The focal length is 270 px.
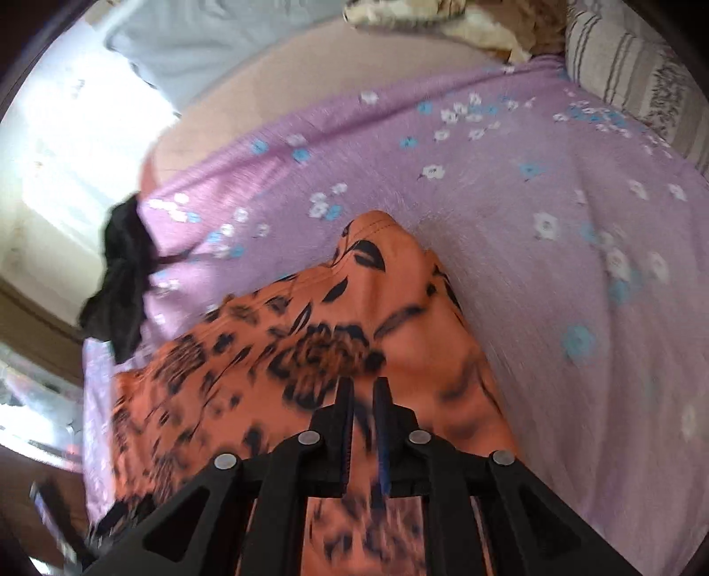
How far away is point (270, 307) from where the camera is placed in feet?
0.667

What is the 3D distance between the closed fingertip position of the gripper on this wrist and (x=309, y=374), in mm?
38

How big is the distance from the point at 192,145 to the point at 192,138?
0.054 feet

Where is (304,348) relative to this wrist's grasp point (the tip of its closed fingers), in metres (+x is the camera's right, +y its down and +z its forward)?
(-0.035, -0.013, 0.037)

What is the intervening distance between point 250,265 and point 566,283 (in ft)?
0.972

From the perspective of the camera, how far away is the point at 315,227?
0.873ft

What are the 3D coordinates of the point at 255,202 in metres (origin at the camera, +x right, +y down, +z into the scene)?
(-0.142, -0.148, 0.329)

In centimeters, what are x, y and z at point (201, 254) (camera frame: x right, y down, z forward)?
(-22.9, -8.4, 34.1)

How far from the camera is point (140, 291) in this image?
14.52 inches

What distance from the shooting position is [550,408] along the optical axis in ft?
0.382

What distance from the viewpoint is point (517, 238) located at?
6.70 inches

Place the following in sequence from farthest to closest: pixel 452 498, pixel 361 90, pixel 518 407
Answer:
pixel 361 90
pixel 518 407
pixel 452 498

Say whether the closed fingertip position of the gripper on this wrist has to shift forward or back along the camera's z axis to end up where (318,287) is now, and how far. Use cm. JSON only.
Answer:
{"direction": "forward", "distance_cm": 6.2}

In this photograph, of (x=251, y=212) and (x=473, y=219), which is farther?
(x=251, y=212)

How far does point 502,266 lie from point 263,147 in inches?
13.59

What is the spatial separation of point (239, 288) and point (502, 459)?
27.9 cm

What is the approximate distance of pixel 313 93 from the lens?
0.941 feet

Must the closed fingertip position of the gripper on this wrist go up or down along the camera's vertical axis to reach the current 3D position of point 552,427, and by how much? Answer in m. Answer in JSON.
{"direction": "down", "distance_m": 0.027}

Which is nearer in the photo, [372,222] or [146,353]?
[372,222]

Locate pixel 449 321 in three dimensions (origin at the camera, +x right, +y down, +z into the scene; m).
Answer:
(0.047, 0.005, 0.138)

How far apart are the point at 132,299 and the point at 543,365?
1.880ft

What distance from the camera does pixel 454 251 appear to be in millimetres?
188

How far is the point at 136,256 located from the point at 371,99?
0.488m

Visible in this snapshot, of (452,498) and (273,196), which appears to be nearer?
(452,498)

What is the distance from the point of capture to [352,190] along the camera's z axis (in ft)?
0.883

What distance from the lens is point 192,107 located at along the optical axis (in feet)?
1.047

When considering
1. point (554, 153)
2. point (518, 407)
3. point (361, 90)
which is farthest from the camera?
point (361, 90)
